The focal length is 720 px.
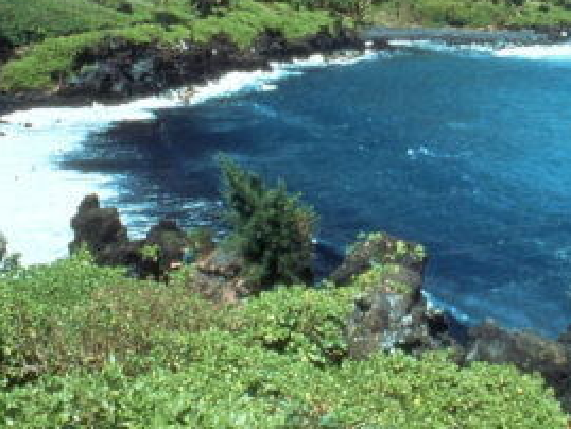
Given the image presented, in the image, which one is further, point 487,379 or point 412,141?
point 412,141

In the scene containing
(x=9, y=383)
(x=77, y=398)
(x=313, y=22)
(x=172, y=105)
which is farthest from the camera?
(x=313, y=22)

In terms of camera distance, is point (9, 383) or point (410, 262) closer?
point (9, 383)

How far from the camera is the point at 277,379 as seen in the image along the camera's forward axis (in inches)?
375

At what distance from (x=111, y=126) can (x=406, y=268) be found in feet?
103

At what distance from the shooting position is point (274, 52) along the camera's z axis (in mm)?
70992

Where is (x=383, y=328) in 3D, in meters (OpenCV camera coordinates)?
(2.16, 2.48, 15.76)

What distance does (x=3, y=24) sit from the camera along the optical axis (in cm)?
5896

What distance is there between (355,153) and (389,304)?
26.2m

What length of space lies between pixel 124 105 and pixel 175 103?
3.56 m

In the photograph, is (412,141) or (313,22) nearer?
(412,141)

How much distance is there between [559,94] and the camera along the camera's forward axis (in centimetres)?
5570

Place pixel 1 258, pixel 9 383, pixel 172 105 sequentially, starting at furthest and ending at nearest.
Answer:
pixel 172 105, pixel 1 258, pixel 9 383

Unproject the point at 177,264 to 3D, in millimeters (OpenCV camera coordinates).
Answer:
(-3629, 1690, 25659)

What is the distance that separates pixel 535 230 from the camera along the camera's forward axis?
97.7 ft

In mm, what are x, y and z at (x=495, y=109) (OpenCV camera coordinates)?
(15382, -7694, 51259)

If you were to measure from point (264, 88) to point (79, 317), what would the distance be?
49.9 m

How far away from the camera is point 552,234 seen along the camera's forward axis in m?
29.2

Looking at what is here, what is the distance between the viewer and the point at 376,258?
22.5m

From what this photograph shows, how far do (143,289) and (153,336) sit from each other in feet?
6.65

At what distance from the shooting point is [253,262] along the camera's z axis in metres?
24.8

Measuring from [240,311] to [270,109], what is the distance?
40377 millimetres

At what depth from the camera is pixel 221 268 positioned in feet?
83.2
